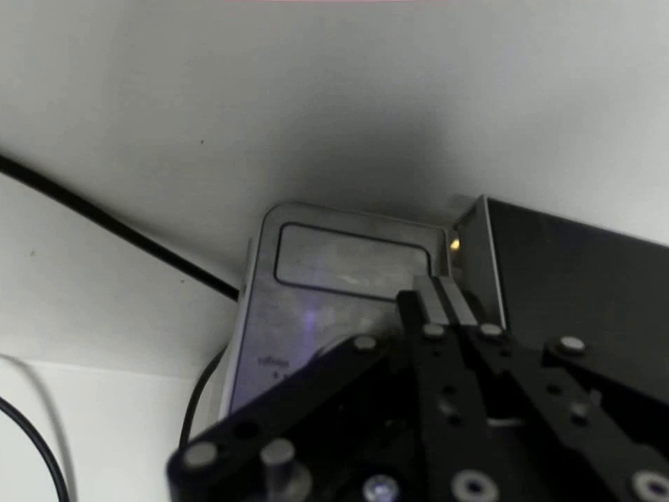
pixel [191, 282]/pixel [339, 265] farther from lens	pixel [191, 282]
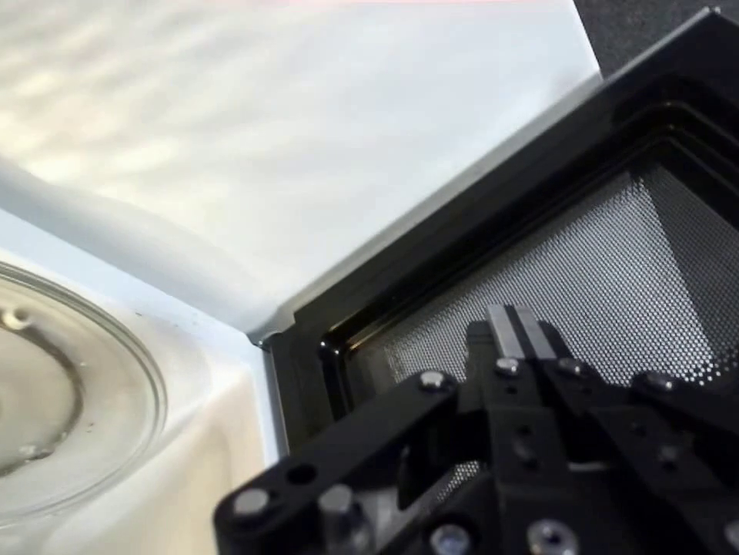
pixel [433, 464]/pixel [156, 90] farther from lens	pixel [156, 90]
